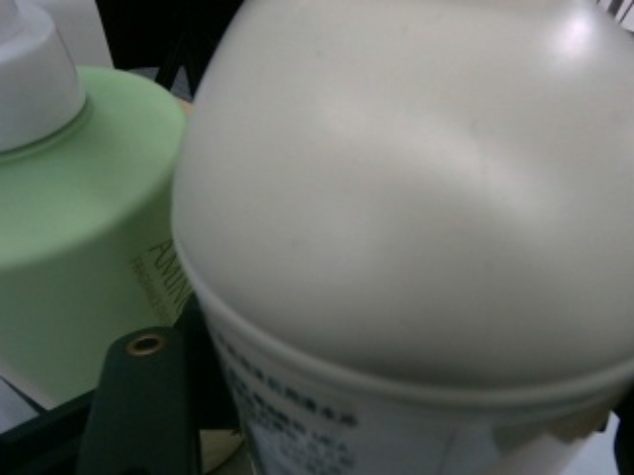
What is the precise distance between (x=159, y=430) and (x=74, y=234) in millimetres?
54

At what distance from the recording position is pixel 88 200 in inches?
3.87

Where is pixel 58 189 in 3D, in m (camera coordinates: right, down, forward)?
(-0.057, -0.011, 0.098)

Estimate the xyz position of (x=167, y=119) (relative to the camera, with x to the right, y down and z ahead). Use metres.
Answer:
(-0.039, -0.031, 0.115)

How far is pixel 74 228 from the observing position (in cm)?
9.5

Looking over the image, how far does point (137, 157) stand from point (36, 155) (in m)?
0.021

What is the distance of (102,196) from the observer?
0.099 meters

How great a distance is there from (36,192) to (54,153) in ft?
0.035

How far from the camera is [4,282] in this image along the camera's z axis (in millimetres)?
95

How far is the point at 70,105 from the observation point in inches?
4.02

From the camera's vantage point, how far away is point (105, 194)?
9.9 centimetres

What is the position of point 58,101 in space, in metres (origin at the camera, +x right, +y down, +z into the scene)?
(-0.057, -0.030, 0.099)

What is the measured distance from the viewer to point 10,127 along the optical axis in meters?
0.095

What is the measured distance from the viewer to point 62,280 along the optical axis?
0.325 ft

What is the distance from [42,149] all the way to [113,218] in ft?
0.077

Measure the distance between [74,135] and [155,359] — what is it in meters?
0.063

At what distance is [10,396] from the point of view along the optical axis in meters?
0.255
